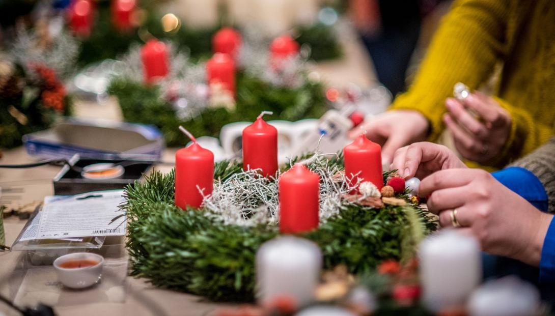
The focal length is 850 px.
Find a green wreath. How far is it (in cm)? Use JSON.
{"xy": [238, 246], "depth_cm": 90.3}
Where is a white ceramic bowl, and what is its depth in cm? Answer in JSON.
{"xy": [79, 273], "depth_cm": 97.1}
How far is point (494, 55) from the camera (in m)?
1.482
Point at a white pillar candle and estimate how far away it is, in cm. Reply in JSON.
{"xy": [449, 268], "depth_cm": 75.4}
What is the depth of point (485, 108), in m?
1.330
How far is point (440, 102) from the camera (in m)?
1.406
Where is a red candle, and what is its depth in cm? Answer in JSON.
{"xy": [193, 174], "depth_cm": 99.2}
